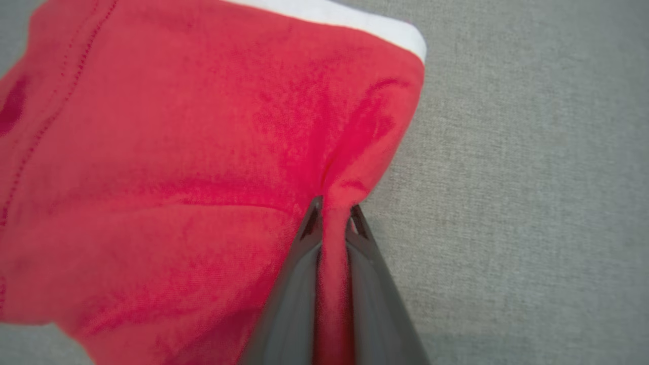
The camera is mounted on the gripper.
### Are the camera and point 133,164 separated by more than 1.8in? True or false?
true

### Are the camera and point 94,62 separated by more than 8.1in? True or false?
false

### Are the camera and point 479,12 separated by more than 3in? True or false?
true

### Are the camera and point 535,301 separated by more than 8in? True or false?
false

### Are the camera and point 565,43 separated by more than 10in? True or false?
false

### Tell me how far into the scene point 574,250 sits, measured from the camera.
11.7cm

